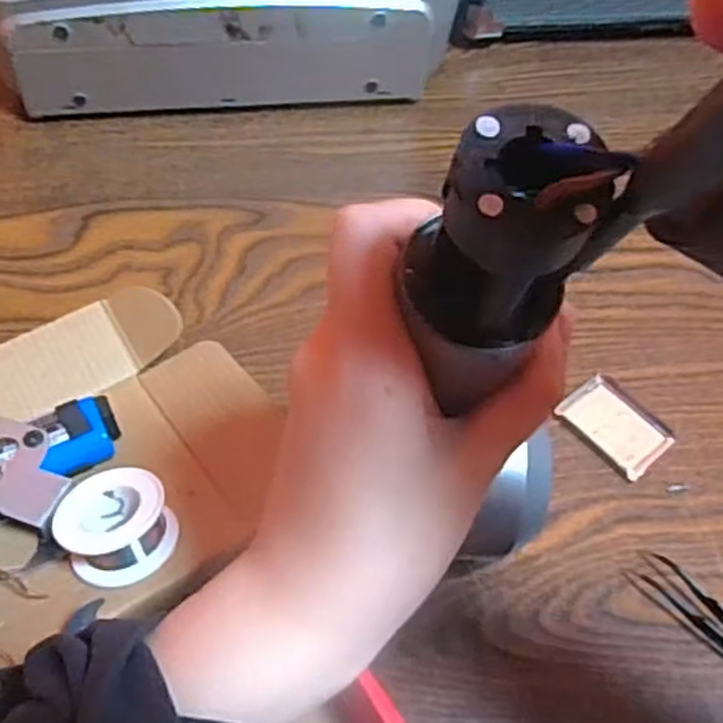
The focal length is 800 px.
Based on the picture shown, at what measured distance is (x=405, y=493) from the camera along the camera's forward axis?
7.92 inches

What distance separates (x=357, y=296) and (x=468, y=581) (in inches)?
8.03

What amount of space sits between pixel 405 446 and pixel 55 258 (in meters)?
0.306

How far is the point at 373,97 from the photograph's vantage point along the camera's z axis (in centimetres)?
50.9

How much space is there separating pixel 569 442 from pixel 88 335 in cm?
24.4

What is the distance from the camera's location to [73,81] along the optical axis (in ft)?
1.535

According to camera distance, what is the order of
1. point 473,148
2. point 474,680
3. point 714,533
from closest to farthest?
point 473,148 → point 474,680 → point 714,533

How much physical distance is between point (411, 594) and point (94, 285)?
0.284 m

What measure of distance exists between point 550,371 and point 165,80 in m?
0.356

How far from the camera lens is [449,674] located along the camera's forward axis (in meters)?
0.328

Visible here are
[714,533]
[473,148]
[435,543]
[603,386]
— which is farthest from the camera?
[603,386]

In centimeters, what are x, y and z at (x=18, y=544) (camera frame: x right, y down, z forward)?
(-14.1, 7.5, 31.7)

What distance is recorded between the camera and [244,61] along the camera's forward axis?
1.554 ft

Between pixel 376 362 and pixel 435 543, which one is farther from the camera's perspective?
pixel 435 543

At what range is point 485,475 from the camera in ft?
0.705

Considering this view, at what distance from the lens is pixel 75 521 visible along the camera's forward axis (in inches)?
11.75

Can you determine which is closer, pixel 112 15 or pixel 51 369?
pixel 51 369

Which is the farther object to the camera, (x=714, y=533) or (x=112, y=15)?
(x=112, y=15)

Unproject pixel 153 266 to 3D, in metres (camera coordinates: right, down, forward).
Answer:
(-0.114, -0.051, 0.435)

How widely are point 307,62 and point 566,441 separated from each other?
268mm

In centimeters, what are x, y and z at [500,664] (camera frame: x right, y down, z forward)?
(5.8, 12.7, 33.3)

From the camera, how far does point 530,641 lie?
34.0 centimetres

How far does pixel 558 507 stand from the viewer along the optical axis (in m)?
0.376
